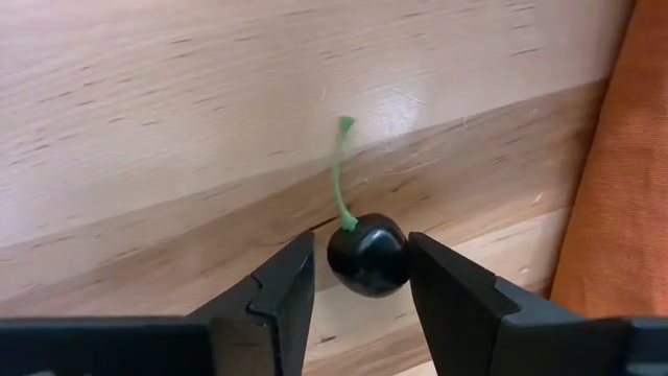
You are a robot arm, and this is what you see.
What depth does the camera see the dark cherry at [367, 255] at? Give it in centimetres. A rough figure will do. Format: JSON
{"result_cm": 10}
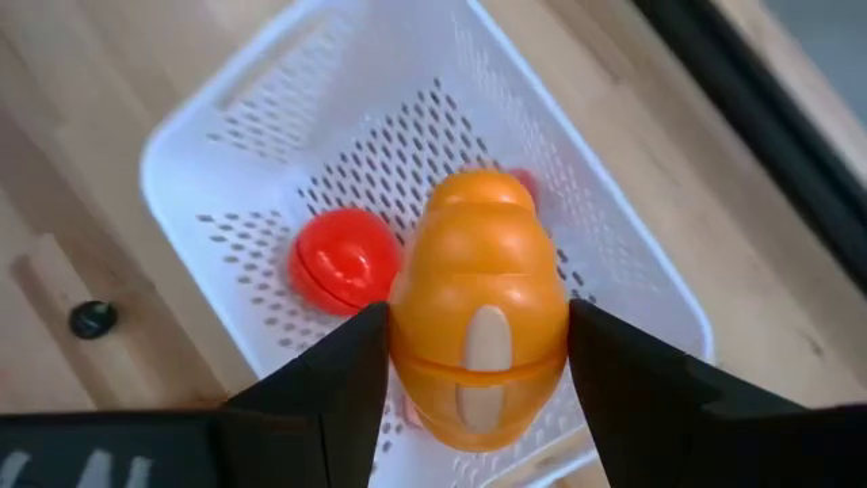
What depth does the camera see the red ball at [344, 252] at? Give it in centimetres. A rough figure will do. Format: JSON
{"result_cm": 19}
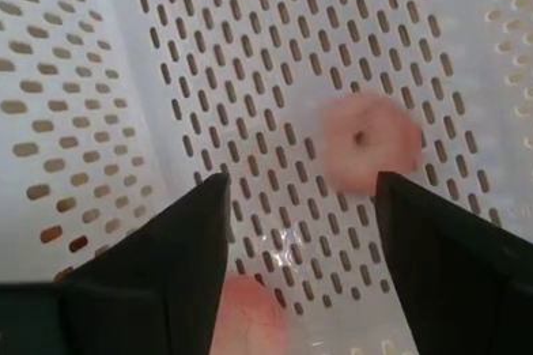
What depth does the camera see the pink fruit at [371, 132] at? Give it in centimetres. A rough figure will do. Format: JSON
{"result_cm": 16}
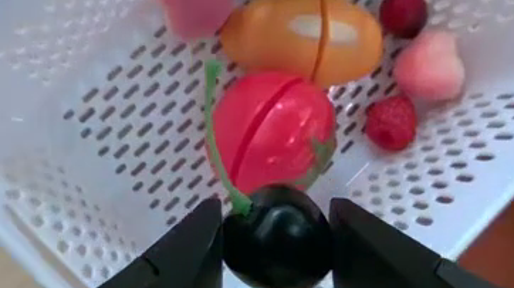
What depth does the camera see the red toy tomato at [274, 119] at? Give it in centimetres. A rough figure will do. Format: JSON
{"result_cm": 17}
